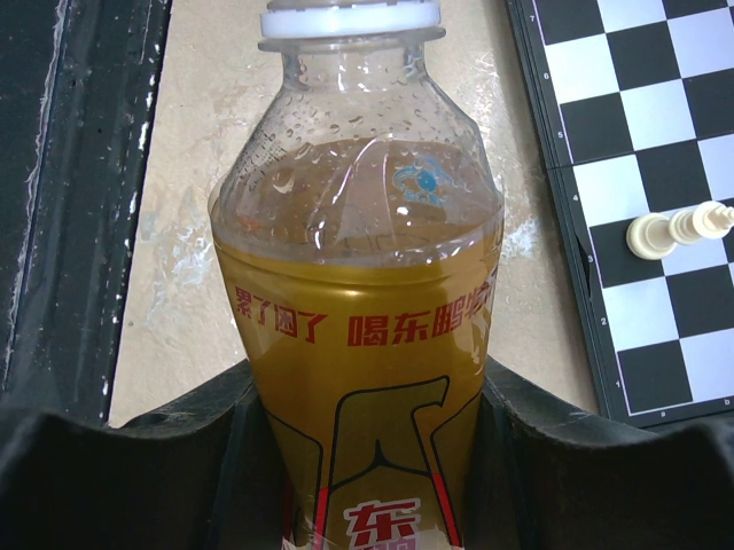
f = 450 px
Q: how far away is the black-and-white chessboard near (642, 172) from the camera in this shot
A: 25.1 centimetres
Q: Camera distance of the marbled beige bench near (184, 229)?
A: 27.9 centimetres
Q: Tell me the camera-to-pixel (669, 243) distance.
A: 22.7 centimetres
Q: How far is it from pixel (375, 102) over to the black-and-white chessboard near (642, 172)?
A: 23.6 centimetres
